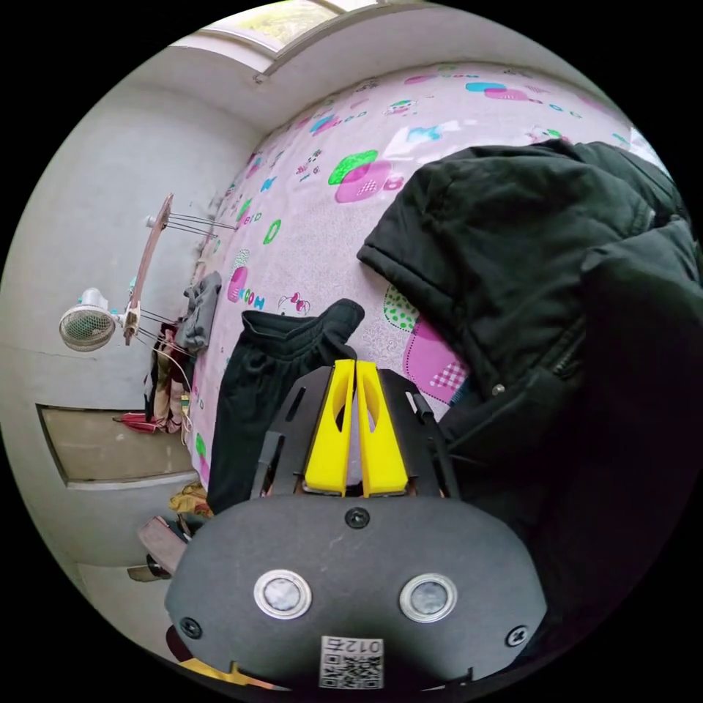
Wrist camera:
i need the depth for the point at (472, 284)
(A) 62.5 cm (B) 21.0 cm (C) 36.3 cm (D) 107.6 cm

B

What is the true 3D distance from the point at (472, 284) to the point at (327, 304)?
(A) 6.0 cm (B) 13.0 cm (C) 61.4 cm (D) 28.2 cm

D

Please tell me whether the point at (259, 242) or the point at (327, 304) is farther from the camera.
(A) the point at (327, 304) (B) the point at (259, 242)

B

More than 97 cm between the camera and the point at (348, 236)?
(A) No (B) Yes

A

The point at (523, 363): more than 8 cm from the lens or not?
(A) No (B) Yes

B

